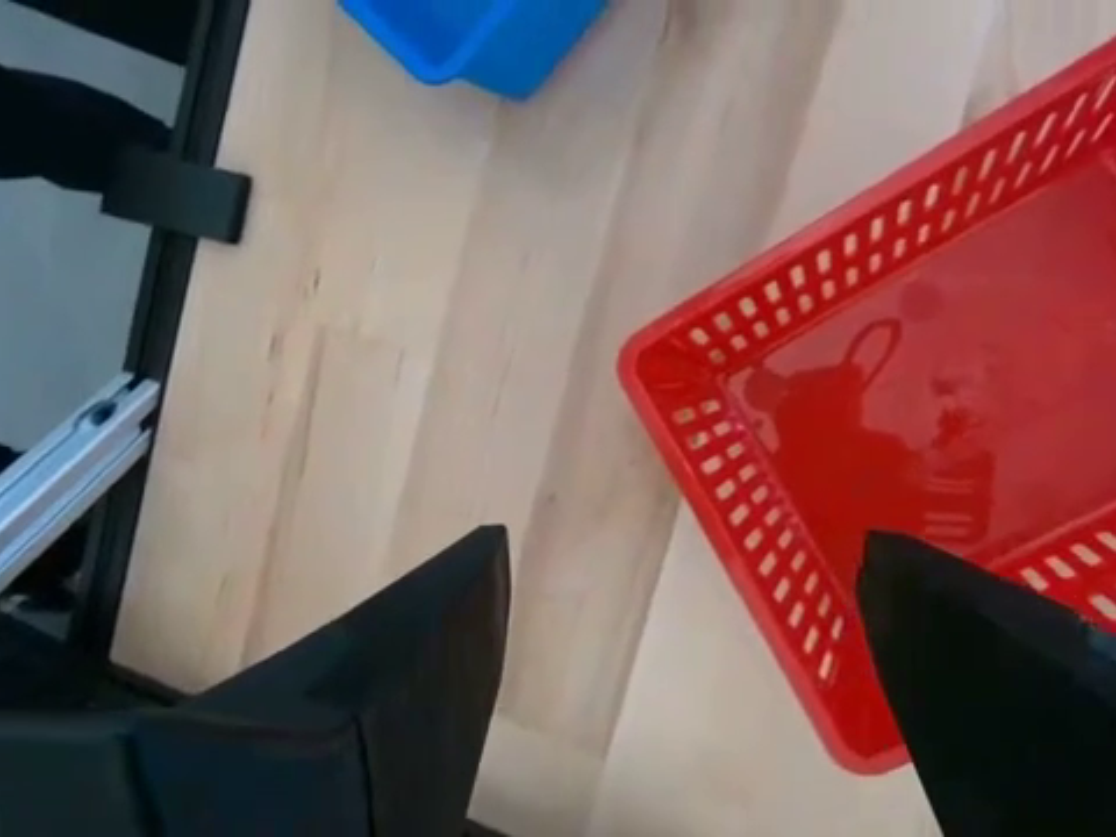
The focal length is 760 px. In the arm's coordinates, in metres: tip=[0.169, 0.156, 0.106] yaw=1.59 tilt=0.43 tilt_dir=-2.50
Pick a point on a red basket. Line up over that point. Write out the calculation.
Red basket: pixel (1026, 349)
Where the gripper would land: (759, 488)
Gap right in the image ≈ 0.073 m
Gap up in the image ≈ 0.039 m
Image right, in the arm's axes = (cos(yaw), sin(yaw)) = (cos(1.59), sin(1.59)) = (-0.019, 1.000)
Image up, in the arm's axes = (-sin(yaw), cos(yaw)) = (-1.000, -0.019)
Move = gap right × image right + gap up × image up = 0.073 × (-0.019, 1.000) + 0.039 × (-1.000, -0.019) = (-0.040, 0.072) m
New position = tip + move = (0.169, 0.156) + (-0.040, 0.072) = (0.129, 0.228) m
Length of the move = √((-0.040)² + 0.072²) = 0.082 m
Lined up before moving (within 0.02 m)? 0.082 ≥ 0.02, so no
